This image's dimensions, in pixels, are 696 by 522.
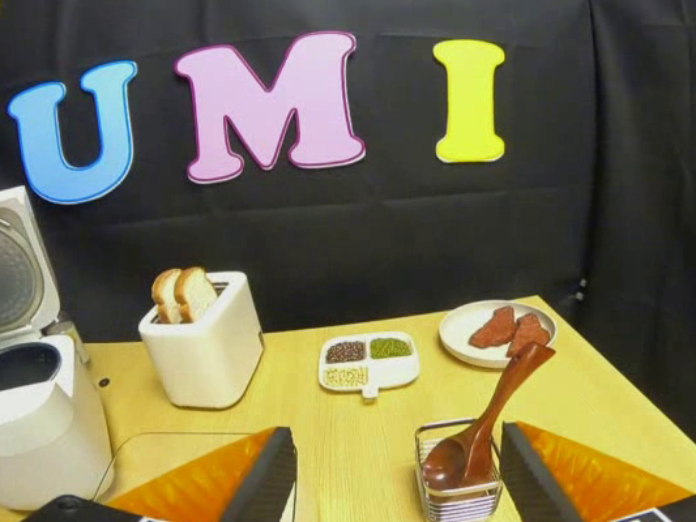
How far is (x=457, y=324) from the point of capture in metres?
0.721

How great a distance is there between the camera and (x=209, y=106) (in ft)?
2.422

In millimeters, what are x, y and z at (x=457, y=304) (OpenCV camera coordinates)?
(258, 119, 965)

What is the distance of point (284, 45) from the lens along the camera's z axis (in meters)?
0.714

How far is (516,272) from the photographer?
37.81 inches

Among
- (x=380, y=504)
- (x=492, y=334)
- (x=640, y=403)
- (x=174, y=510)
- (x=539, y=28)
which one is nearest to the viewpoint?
(x=174, y=510)

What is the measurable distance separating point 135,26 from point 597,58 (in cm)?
106.9

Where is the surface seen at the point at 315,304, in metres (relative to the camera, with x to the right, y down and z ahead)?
(-0.072, 0.109, 0.916)

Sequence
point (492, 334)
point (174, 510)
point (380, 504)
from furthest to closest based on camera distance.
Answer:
point (492, 334) > point (380, 504) > point (174, 510)

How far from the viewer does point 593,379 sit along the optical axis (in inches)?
20.11

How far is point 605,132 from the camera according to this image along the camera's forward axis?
843 mm

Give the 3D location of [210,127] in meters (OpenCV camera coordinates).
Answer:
(-0.275, -0.292, 0.754)

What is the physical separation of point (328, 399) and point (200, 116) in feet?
2.055

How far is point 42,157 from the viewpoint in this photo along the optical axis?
0.700 metres

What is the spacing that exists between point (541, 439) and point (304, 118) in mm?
777

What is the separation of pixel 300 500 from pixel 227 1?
36.96 inches

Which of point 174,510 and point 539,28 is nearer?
point 174,510

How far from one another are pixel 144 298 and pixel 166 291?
0.360 m

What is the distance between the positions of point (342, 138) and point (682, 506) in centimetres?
82.5

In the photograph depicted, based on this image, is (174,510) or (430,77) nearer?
(174,510)

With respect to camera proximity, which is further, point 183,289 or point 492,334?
point 492,334

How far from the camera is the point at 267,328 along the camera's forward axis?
3.016 feet

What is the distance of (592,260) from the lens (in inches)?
37.92
